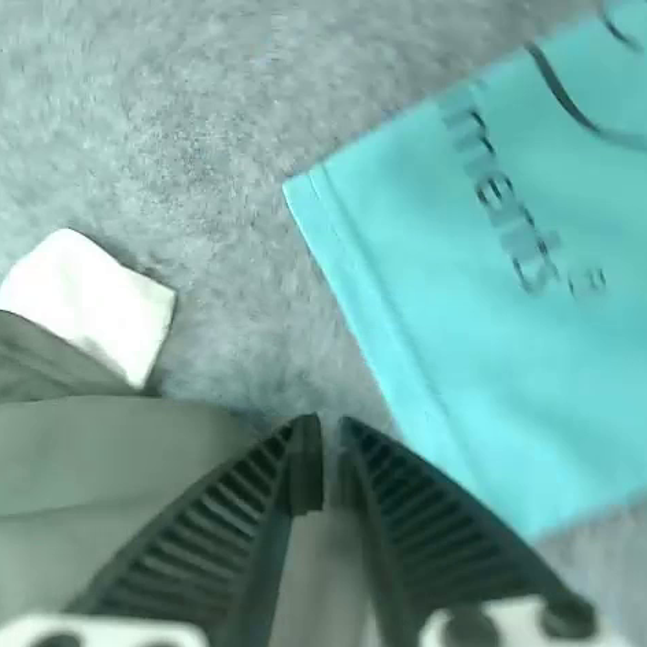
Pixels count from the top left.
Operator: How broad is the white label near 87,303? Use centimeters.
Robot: Around 3.7 centimeters.
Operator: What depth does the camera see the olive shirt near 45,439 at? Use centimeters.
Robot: Around 20.7 centimeters.
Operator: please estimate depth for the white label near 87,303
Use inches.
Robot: Around 9.2 inches.
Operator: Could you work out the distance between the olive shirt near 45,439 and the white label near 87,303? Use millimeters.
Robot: Around 53 millimeters.
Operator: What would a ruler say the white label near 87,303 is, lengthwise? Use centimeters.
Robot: Around 6.1 centimeters.
